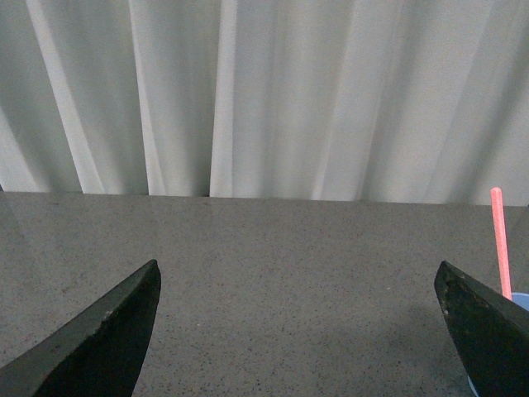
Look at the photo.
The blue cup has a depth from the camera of 32.6 centimeters.
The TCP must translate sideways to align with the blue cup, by 25.1 centimeters to the right.
